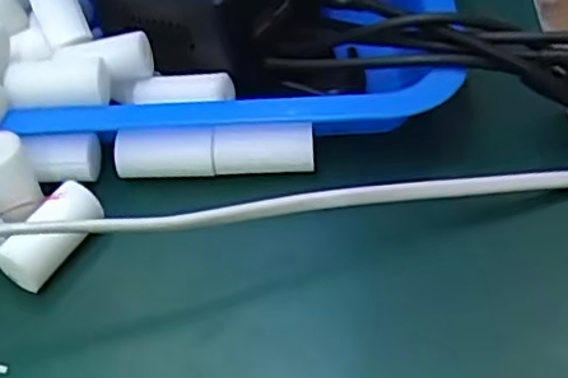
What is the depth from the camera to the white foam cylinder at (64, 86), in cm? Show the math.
Edges: (3, 85), (110, 80)
True span parallel to the image plane ≈ 4.4 cm
Apparent span = √((110 - 3)² + (85 - 80)²) = 107 px
Focal length ≈ 750 px
Depth = focal length · true span / apparent span = 750 · 4.4 / 107 = 30.8 cm
